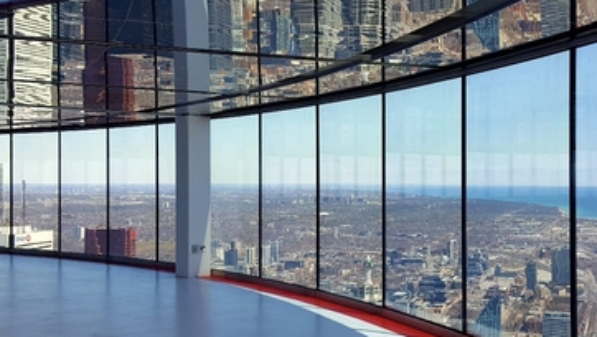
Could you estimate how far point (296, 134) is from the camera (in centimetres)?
1677

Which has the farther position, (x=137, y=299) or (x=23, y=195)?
(x=23, y=195)

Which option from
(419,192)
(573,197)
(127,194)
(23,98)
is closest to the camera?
(573,197)

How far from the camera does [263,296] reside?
50.3 ft

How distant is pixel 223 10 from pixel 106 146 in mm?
14120

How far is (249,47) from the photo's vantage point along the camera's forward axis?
1020 centimetres

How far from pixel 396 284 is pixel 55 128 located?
46.2 feet

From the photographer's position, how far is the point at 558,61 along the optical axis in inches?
381

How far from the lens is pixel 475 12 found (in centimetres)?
808

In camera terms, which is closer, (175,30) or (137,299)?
(175,30)

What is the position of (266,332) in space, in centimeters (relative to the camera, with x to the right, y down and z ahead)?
(-46, 241, 1166)

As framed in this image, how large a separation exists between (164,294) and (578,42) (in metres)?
10.1

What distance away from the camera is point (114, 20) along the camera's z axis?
29.7ft

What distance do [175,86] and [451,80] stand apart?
4899mm

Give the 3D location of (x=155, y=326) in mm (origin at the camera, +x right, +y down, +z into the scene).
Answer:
(-2171, 2419, 12372)

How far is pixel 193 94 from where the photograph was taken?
48.8 ft

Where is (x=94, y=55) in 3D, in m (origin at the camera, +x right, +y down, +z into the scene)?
(-2.81, -1.57, 11.26)

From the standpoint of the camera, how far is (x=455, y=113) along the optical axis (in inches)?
483

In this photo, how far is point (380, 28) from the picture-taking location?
8.90 m

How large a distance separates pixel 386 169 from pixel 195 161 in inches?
239

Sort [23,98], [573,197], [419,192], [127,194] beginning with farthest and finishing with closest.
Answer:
1. [127,194]
2. [23,98]
3. [419,192]
4. [573,197]

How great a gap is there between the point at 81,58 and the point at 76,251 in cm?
1257

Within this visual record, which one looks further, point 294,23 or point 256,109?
point 256,109
